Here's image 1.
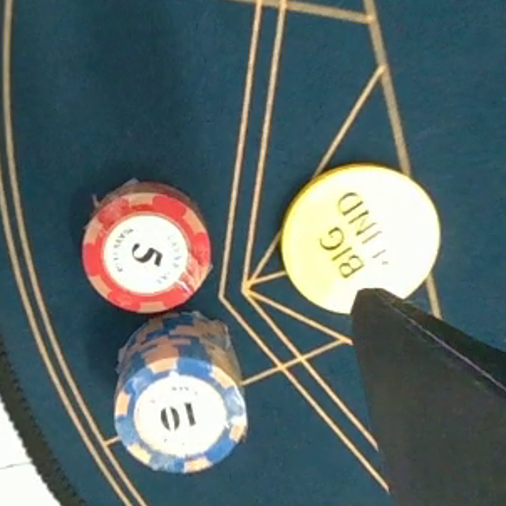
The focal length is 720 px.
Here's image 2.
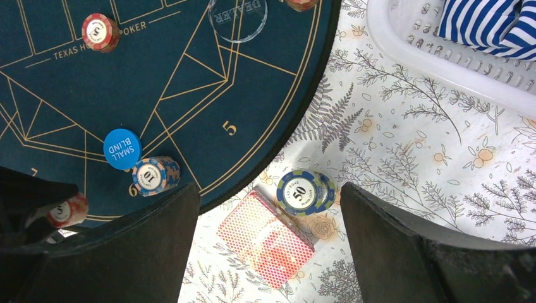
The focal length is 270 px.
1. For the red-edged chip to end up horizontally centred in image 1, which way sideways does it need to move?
right
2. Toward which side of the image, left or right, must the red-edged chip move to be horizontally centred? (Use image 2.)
right
